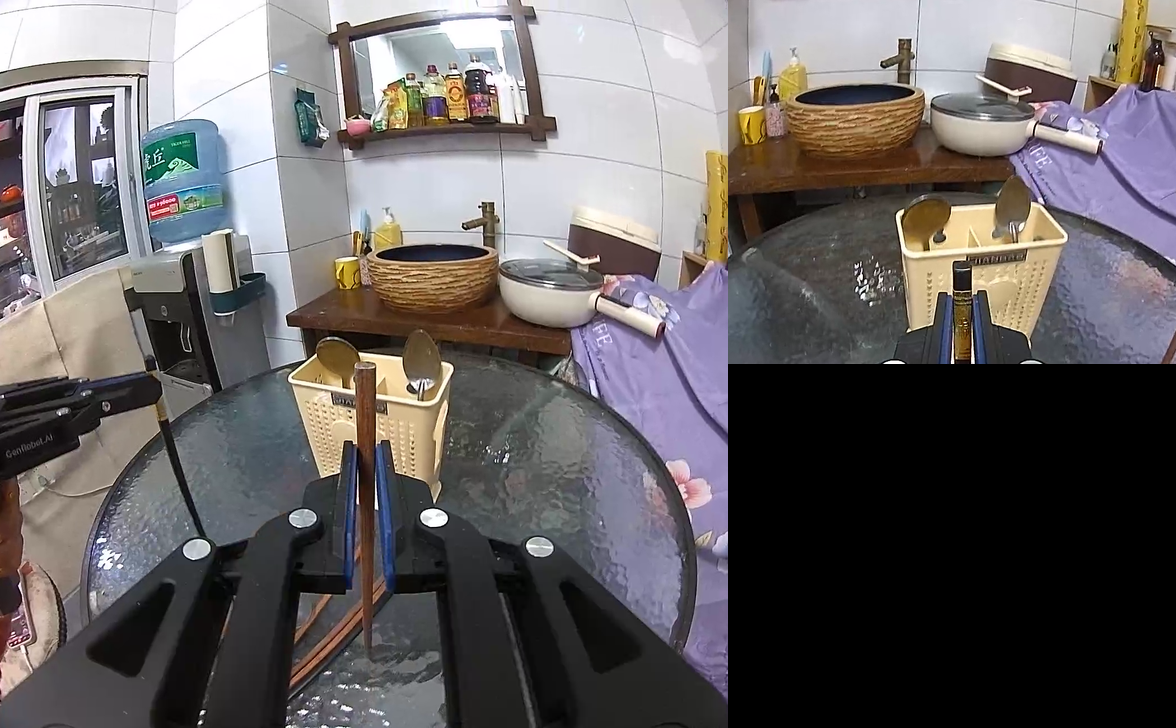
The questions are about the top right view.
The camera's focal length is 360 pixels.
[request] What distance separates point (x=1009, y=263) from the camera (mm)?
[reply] Looks like 290mm.
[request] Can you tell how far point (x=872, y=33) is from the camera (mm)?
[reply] Point (x=872, y=33) sits about 1113mm away.
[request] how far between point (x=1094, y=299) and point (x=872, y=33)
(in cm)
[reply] My estimate is 105.6cm.
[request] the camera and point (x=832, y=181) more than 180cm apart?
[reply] no
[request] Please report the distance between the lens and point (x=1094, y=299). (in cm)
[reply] 44.5cm or so.
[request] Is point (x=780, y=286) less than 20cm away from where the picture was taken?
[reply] no
